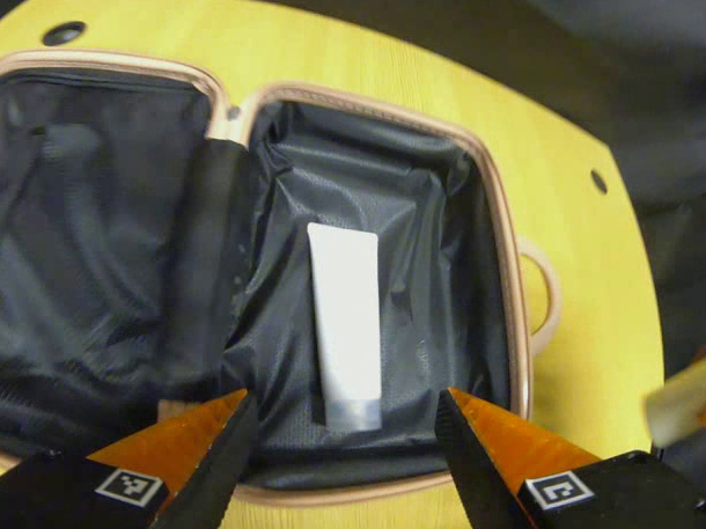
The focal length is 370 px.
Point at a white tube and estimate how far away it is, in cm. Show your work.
Location: (342, 249)
Opposite edges: (316, 327), (379, 326)
Size in the image = sqrt((379 - 316)**2 + (327 - 326)**2) = 63 px
True size ~ 4.5 cm
Distance = focal length * true size / size in the image = 370 * 4.5 / 63 = 26.4 cm
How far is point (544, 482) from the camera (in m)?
0.07
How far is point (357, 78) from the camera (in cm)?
37.8
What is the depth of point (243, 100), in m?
0.23
